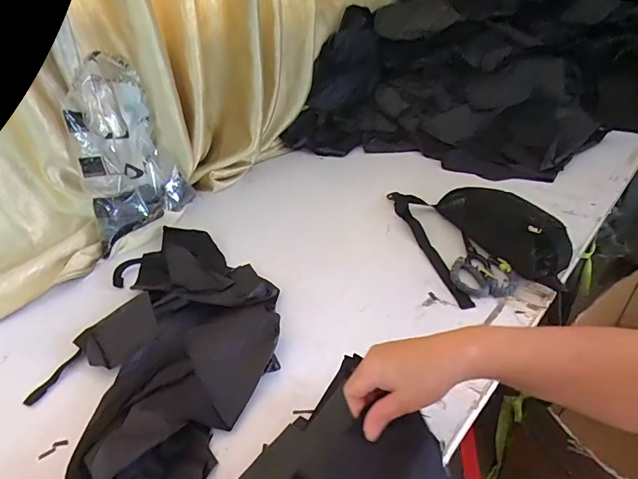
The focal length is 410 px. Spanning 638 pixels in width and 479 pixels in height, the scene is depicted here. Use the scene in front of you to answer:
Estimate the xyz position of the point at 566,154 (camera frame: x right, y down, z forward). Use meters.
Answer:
(0.633, -0.217, 1.042)

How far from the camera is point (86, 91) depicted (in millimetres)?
810

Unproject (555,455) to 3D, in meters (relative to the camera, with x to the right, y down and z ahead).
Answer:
(0.512, 0.467, 0.883)

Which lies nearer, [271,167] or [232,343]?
[232,343]

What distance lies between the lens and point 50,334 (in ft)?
2.22

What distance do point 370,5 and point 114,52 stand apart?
2.643 feet

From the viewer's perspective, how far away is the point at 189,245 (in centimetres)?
84.2

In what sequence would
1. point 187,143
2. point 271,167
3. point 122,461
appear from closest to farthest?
point 122,461, point 187,143, point 271,167

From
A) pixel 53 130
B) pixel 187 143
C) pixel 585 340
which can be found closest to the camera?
pixel 585 340

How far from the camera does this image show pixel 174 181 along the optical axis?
938 mm

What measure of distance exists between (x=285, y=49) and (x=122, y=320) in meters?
0.77

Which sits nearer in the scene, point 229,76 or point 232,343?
point 232,343

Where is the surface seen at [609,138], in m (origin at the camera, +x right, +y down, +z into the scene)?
(0.790, -0.275, 1.109)

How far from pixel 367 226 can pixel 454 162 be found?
326 mm

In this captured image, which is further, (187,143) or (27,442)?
(187,143)

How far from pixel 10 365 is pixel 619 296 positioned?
1.31 m

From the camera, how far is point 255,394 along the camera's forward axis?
1.839 feet

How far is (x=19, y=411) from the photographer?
566 millimetres

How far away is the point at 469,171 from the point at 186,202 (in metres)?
0.71

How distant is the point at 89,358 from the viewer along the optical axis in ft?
1.99

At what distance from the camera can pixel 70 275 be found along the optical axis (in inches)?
31.65

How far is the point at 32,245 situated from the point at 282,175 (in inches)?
24.49

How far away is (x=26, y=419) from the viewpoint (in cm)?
55.4
